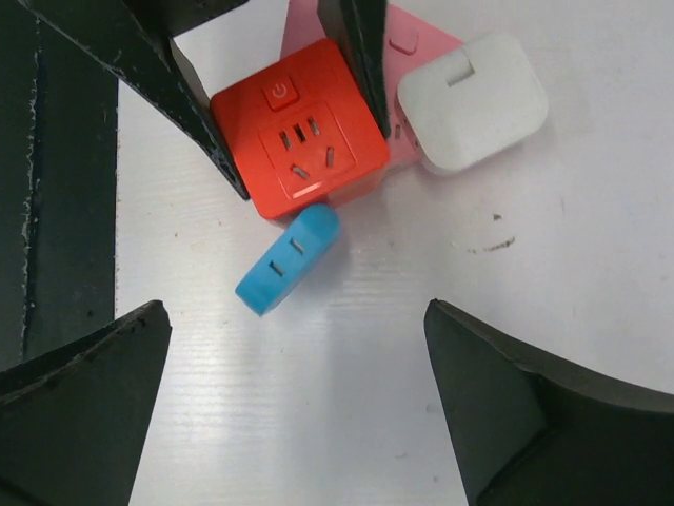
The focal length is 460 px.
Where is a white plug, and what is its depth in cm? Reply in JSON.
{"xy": [473, 102], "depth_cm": 22.3}
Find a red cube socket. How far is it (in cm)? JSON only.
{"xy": [309, 147], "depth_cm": 18.5}
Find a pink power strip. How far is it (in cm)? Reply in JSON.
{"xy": [417, 42], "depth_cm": 24.4}
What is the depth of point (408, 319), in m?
0.253
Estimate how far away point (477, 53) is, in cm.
22.6
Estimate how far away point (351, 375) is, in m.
0.253
